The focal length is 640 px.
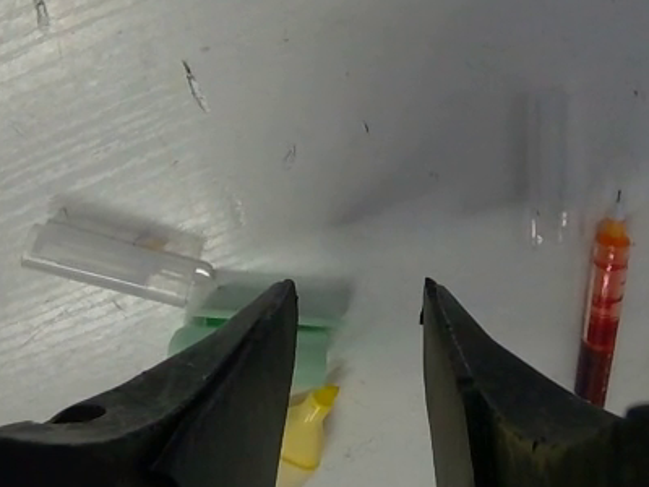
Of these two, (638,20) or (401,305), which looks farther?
(401,305)

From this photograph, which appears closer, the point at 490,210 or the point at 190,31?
the point at 190,31

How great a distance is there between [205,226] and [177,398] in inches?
3.40

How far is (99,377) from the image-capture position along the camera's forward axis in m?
0.186

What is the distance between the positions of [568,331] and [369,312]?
0.197 feet

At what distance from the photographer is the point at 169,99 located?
0.502 ft

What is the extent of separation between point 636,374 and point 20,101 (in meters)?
0.187

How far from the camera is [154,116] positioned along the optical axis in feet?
0.507

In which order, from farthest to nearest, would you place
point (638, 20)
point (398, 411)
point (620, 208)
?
point (398, 411) > point (620, 208) > point (638, 20)

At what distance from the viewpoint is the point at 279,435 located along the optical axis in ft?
0.432

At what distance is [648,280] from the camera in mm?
177

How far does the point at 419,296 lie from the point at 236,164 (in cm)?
6.2

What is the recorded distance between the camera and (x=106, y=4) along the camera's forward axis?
0.471 ft

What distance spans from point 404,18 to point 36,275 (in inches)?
4.49

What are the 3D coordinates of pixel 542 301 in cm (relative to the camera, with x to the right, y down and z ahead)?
(6.3, 1.7, 17.9)

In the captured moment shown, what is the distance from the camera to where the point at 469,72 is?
0.496 feet

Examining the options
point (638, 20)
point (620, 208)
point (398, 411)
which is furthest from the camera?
point (398, 411)

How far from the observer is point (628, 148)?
0.160 meters

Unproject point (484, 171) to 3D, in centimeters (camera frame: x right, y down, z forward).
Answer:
(4.1, -1.9, 16.2)

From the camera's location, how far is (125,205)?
0.164 metres

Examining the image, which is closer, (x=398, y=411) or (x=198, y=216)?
(x=198, y=216)

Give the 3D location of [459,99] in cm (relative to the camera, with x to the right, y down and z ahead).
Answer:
(3.3, -3.5, 15.4)
